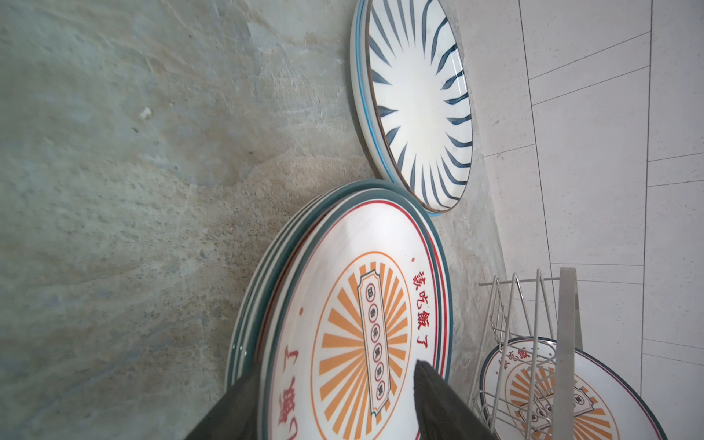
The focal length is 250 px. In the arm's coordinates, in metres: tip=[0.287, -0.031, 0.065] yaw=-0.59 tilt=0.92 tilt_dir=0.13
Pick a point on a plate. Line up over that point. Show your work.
Plate: at (612, 413)
Spot straight below the gripper: (294, 356)
Error right in the picture ≈ 0.379 m
Error up in the picture ≈ -0.131 m
Picture right, in the arm's axes = (cos(yaw), sin(yaw)) = (cos(-0.59), sin(-0.59)) = (0.831, -0.556)
Picture up, in the arm's axes = (-sin(yaw), cos(yaw)) = (0.556, 0.831)
Move = error right × picture right + error up × picture up = 0.379 × (0.831, -0.556) + (-0.131) × (0.556, 0.831) = (0.242, -0.320) m
Goal = tip + move = (0.287, -0.031) + (0.242, -0.320) = (0.529, -0.351) m
Distance to move = √(0.242² + (-0.320)²) = 0.401 m
Lined up already (within 0.02 m)? 0.401 ≥ 0.02, so no
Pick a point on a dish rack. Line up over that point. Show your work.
Dish rack: at (553, 416)
Spot straight below the gripper: (294, 356)
Error right in the picture ≈ 0.223 m
Error up in the picture ≈ -0.087 m
Picture right, in the arm's axes = (cos(yaw), sin(yaw)) = (cos(-0.59), sin(-0.59)) = (0.831, -0.556)
Picture up, in the arm's axes = (-sin(yaw), cos(yaw)) = (0.556, 0.831)
Move = error right × picture right + error up × picture up = 0.223 × (0.831, -0.556) + (-0.087) × (0.556, 0.831) = (0.137, -0.196) m
Goal = tip + move = (0.287, -0.031) + (0.137, -0.196) = (0.424, -0.227) m
Distance to move = √(0.137² + (-0.196)²) = 0.239 m
Lined up already (within 0.02 m)? 0.239 ≥ 0.02, so no
